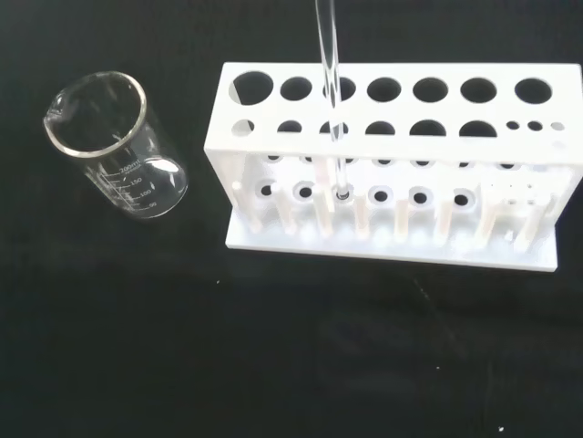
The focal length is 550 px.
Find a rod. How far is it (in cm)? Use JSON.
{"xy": [331, 46], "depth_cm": 26.2}
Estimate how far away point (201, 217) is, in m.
0.430
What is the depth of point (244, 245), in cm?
40.8
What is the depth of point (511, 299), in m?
0.369
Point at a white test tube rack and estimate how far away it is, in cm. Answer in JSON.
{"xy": [462, 152], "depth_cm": 31.8}
